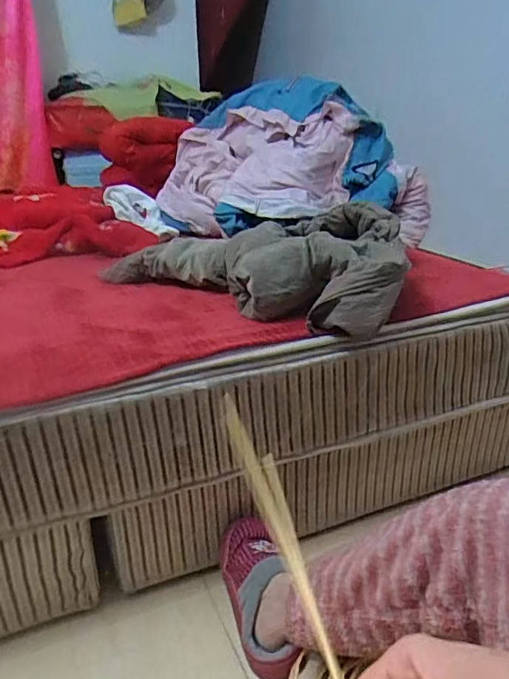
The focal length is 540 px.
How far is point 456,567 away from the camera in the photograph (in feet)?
1.970

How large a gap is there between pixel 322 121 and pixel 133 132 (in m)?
1.028

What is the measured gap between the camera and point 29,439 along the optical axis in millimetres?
742

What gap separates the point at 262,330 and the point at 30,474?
1.368 ft

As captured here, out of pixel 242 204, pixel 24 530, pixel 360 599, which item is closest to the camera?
pixel 360 599

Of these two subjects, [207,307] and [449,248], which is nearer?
[207,307]

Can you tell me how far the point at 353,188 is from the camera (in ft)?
4.697

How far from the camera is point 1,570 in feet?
2.622

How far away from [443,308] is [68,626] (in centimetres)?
85.5

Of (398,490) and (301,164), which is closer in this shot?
(398,490)

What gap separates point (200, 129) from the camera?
1.799 meters

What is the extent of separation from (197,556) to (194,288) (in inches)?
19.90

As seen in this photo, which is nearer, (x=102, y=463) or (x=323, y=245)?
(x=102, y=463)

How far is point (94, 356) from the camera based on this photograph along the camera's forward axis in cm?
82.2

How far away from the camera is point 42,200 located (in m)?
1.537

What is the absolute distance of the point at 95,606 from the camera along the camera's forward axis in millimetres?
899

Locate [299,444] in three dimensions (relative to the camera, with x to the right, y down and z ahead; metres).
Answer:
(0.078, 0.183, 0.930)

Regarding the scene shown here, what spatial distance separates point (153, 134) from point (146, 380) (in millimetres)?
1798

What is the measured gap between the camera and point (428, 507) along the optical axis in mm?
698

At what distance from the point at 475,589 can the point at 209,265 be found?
717mm

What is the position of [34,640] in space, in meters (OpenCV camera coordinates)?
(-0.346, 0.474, 0.843)

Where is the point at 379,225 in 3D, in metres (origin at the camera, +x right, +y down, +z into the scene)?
(0.270, -0.246, 1.154)

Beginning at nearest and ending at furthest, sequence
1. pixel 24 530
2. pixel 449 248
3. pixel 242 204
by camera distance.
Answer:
1. pixel 24 530
2. pixel 242 204
3. pixel 449 248
